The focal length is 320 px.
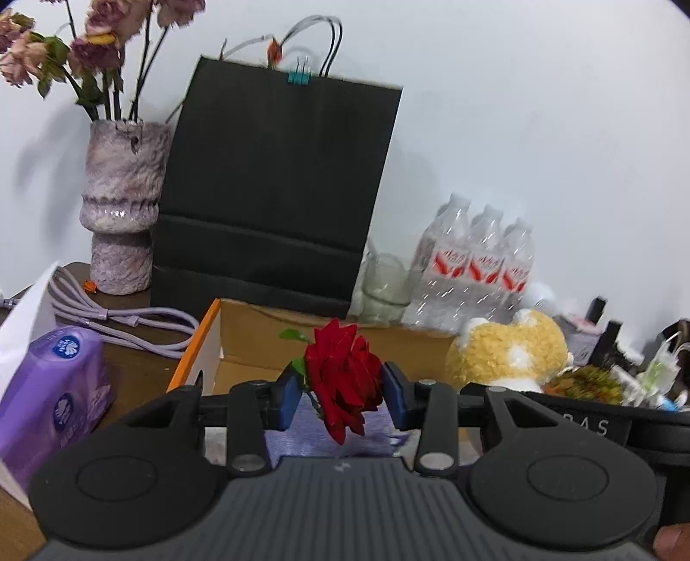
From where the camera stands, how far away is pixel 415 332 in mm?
338

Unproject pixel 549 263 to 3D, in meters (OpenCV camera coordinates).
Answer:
(0.396, -0.050, 0.529)

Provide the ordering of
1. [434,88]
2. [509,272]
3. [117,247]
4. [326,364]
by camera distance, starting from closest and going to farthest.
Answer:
1. [326,364]
2. [117,247]
3. [434,88]
4. [509,272]

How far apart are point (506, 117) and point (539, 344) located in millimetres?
422

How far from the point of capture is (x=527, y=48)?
1.231 feet

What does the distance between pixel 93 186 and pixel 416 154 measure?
0.46m

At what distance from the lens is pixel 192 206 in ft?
1.11

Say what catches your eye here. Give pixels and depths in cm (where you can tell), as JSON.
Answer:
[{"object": "purple cloth", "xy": [302, 436]}, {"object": "purple tissue pack", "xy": [52, 397]}, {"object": "black paper bag", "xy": [276, 194], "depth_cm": 35.0}, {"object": "plush toy", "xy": [509, 352], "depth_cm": 18.0}, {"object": "open cardboard box", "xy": [259, 341], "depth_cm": 32.0}]

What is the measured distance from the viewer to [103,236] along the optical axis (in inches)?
13.56

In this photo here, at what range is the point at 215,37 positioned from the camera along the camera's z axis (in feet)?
1.15

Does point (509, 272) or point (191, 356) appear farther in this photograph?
point (509, 272)

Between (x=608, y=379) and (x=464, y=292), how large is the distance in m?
0.27

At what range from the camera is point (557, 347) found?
19.3 centimetres

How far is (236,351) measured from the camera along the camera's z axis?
0.32 meters

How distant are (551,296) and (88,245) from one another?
0.83 m

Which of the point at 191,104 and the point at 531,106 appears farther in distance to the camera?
the point at 531,106

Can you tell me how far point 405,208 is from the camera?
0.48 m

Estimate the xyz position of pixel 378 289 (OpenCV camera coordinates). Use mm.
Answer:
(53, 0, 477)
